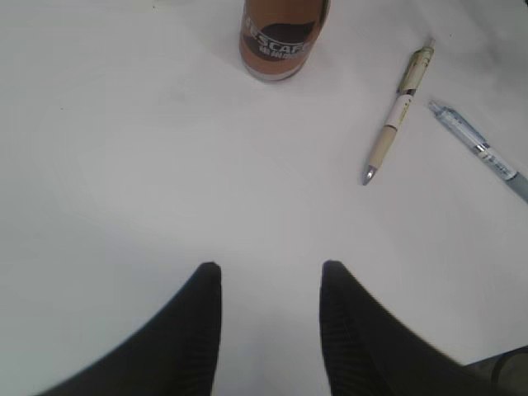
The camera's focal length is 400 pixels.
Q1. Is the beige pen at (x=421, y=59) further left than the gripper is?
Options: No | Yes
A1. No

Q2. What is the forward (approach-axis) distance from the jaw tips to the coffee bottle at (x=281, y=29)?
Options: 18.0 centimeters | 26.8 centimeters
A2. 18.0 centimeters

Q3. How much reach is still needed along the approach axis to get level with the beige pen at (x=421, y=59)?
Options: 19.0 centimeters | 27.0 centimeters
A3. 27.0 centimeters

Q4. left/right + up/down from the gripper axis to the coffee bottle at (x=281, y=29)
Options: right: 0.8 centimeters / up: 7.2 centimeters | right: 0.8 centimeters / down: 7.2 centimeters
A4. right: 0.8 centimeters / up: 7.2 centimeters

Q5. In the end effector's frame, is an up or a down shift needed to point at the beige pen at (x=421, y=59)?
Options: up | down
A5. up

